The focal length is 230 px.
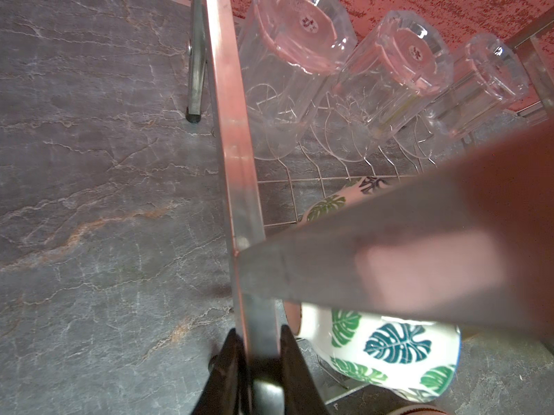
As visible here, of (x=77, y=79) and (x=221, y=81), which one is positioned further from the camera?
(x=77, y=79)

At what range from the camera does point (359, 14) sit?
346mm

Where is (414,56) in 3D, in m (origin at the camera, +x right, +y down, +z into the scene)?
(0.100, -0.104, 0.178)

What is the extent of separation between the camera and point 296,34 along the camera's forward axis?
135 mm

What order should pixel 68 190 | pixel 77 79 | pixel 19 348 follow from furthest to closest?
pixel 77 79
pixel 68 190
pixel 19 348

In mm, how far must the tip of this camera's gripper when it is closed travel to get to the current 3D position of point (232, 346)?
17

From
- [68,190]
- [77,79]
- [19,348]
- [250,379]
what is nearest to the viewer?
[250,379]

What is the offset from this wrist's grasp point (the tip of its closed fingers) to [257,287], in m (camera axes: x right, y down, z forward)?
(0.002, -0.028, -0.024)

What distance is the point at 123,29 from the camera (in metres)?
0.242

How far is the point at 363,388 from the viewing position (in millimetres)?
245

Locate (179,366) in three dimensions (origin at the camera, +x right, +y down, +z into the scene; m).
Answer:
(-0.080, 0.122, 0.187)

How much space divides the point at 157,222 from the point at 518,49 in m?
0.391

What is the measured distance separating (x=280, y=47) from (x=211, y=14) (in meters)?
0.041

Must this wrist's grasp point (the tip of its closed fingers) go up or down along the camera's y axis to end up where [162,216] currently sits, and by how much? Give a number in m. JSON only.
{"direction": "up", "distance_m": 0.043}

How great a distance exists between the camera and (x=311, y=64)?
134 mm

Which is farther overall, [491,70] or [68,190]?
[491,70]

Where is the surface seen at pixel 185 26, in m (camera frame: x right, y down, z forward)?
(-0.112, -0.205, 0.274)

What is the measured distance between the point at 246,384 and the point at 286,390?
17mm

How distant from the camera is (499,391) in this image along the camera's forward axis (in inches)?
12.57

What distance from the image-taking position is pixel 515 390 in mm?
332

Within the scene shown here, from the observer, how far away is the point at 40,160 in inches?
7.18

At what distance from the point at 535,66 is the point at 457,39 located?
0.647 feet

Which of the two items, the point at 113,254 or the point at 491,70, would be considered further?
the point at 491,70

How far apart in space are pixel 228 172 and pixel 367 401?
27.3 cm

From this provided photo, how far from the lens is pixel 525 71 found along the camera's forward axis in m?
0.246

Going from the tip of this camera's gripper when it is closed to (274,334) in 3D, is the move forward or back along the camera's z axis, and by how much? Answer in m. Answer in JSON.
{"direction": "back", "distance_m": 0.017}

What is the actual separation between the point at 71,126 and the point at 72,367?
18.6 cm
